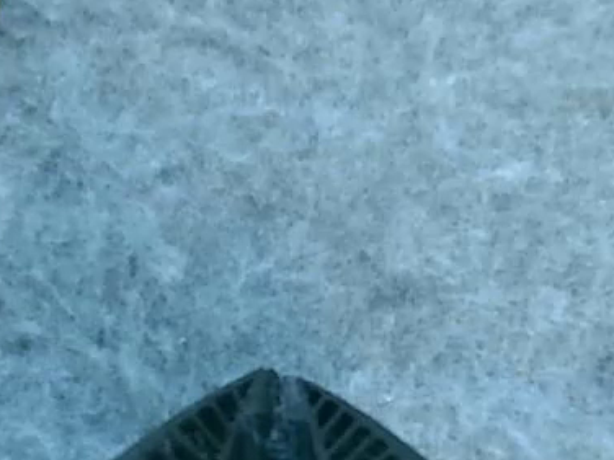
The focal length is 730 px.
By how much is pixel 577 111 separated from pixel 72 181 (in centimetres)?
9.9

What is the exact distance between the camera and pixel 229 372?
0.446 ft

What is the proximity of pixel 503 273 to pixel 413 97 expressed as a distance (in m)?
0.038

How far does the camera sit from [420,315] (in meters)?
0.135

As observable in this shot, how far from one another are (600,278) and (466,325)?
26mm

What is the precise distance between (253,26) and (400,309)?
0.063 metres

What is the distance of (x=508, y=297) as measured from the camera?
13.5cm

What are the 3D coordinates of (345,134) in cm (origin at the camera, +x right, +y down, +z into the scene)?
(0.7, -1.8, 14.3)

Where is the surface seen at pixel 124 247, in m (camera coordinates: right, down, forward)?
(-0.035, 0.003, 0.142)

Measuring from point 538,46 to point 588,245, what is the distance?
40 millimetres

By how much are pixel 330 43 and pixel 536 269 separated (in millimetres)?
59

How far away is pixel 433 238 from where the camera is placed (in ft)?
0.452

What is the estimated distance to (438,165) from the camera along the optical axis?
0.461 ft

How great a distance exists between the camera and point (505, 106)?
14.2cm

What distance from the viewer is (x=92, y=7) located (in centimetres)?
15.3

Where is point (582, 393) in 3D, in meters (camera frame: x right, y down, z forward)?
(0.050, 0.030, 0.131)

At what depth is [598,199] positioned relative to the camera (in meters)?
0.137

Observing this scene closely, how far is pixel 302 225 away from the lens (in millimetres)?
140
